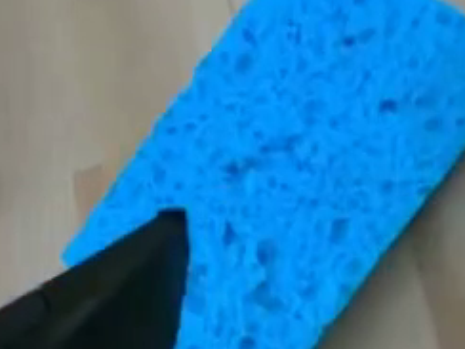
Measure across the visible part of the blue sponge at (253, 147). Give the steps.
True span ≈ 5.9 cm
Edge pixels: (181, 93), (386, 248)
Apparent span = √((386 - 181)² + (248 - 93)²) = 257 px
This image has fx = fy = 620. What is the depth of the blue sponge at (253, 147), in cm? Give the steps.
Depth = focal length · true span / apparent span = 620 · 5.9 / 257 = 14.2 cm
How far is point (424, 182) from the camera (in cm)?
12.9
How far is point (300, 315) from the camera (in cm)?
12.9
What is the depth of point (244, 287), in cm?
13.3
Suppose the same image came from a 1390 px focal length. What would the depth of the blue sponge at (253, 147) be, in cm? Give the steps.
Depth = focal length · true span / apparent span = 1390 · 5.9 / 257 = 31.9 cm
